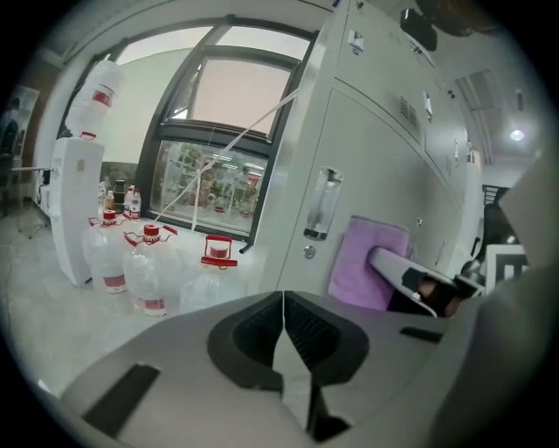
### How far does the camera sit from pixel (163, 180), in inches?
The depth is 33.5 in.

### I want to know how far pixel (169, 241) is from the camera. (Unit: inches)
Roughly 18.3 in from the viewpoint.

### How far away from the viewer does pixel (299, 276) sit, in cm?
Around 20.5 cm.

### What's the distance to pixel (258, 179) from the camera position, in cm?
It's about 94.2 cm away.

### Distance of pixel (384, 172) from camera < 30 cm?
yes

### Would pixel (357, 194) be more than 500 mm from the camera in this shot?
no

